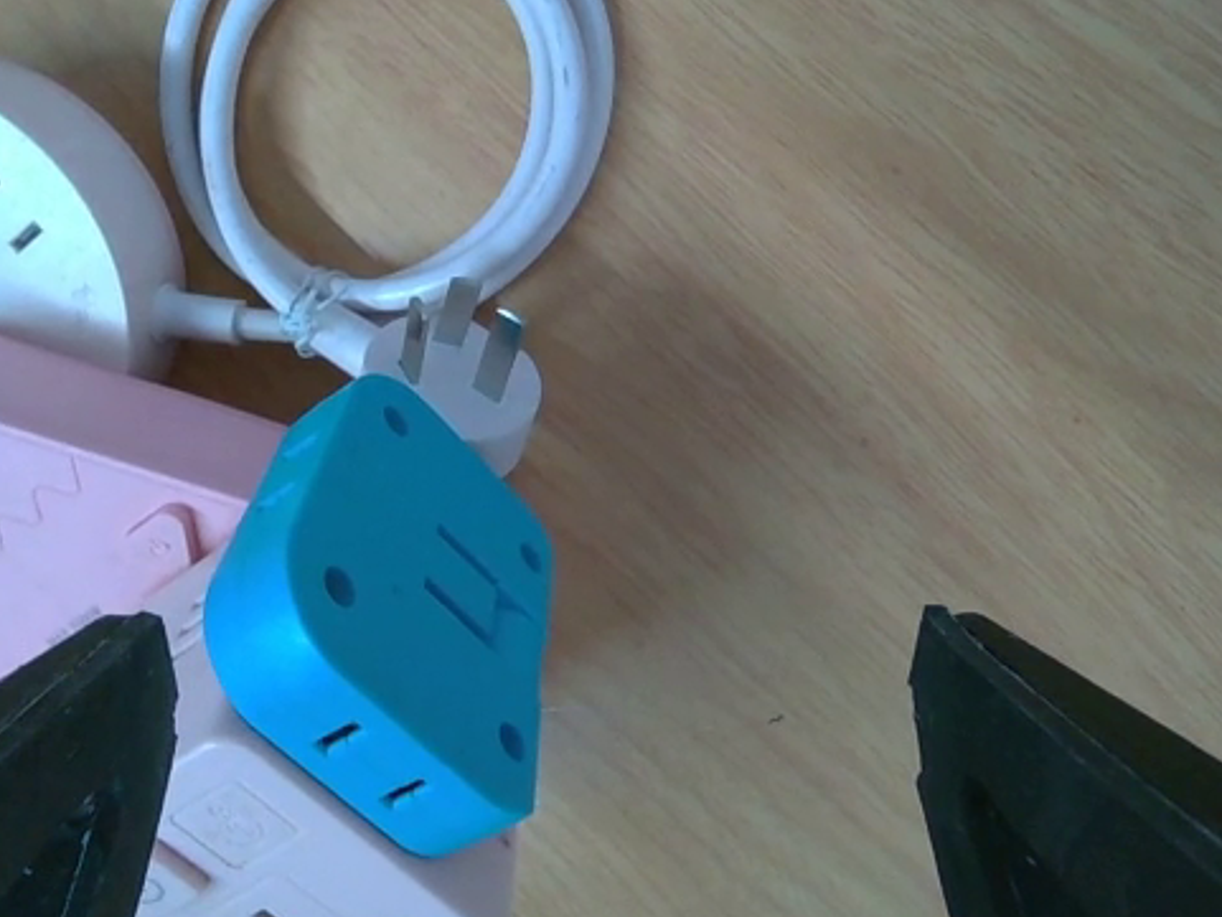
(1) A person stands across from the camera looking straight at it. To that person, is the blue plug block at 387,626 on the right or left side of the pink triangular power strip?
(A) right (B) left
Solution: (B) left
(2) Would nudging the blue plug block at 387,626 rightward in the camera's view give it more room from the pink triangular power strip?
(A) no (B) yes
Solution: (B) yes
